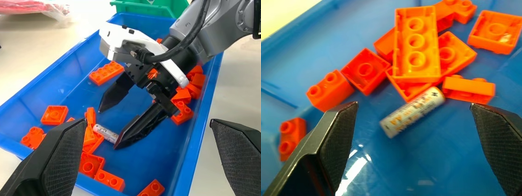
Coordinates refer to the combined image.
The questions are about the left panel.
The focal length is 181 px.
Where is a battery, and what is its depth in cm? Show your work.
Pixel: (106, 133)
Opposite edges: (92, 127), (117, 140)
Size in pixels = sqrt((117 - 92)^2 + (140 - 127)^2) = 28 px
Actual size ≈ 3.7 cm
Distance from the camera = focal length * actual size / size in pixels = 181 * 3.7 / 28 = 23.9 cm
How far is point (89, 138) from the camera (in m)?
0.216
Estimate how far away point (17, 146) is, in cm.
17.1
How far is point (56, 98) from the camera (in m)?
0.267
